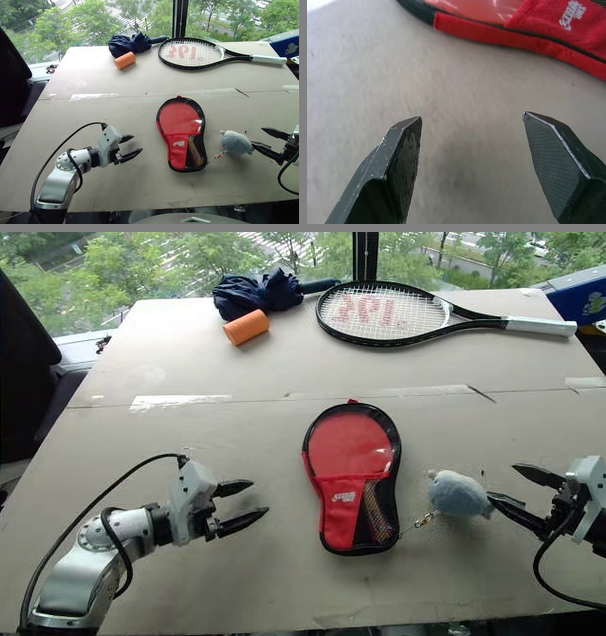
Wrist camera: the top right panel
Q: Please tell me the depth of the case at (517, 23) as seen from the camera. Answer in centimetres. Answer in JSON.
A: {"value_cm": 15.7}
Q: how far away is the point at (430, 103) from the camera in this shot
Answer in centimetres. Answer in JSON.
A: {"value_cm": 13.1}
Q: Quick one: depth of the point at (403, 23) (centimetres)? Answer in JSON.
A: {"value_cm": 16.5}
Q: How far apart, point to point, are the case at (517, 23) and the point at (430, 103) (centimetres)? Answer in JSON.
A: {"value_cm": 10.3}
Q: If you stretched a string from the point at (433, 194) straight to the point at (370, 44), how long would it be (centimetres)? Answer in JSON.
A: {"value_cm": 12.6}
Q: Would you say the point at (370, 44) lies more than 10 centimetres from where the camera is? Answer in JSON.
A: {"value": true}
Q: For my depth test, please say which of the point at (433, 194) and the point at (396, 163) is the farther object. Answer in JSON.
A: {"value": "point at (433, 194)"}
